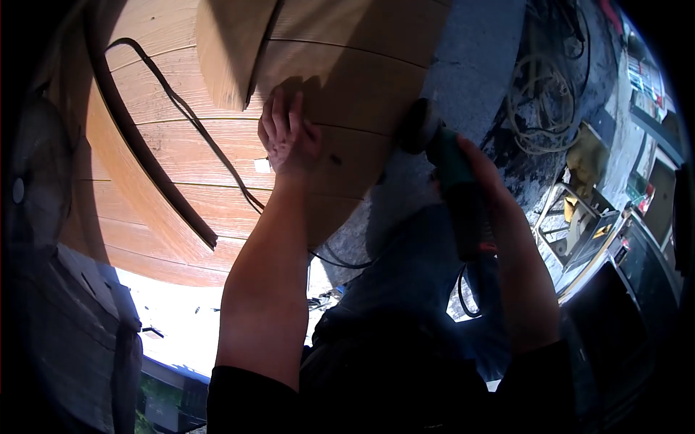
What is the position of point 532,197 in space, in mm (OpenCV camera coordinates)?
(744, -91, 685)

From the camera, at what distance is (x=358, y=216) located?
553 millimetres

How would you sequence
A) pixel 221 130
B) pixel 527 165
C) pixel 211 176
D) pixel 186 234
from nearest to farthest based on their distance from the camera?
pixel 221 130, pixel 211 176, pixel 186 234, pixel 527 165

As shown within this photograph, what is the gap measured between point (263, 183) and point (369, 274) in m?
0.306

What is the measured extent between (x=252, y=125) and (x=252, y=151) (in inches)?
2.18

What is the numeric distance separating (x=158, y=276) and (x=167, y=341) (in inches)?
66.59

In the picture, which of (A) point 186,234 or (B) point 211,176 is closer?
(B) point 211,176

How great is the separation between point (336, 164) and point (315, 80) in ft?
0.553

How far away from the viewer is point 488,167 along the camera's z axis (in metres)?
0.273

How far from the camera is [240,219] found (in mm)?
487

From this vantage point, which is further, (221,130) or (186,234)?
(186,234)

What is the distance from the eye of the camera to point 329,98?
0.347 meters

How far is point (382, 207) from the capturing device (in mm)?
535

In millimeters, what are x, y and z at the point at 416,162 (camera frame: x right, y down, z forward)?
(146, -125, 470)

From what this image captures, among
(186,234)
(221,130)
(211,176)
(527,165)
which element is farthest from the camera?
(527,165)

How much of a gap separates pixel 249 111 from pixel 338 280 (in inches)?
21.79

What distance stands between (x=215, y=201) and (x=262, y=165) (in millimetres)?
161

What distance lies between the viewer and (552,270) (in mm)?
1316

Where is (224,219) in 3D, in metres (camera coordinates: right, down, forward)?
(-0.304, -0.001, 0.481)

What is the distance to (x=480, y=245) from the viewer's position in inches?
9.14

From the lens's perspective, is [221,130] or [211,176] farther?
[211,176]

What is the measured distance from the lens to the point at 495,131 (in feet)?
1.676

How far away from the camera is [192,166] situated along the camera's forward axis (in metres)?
0.388
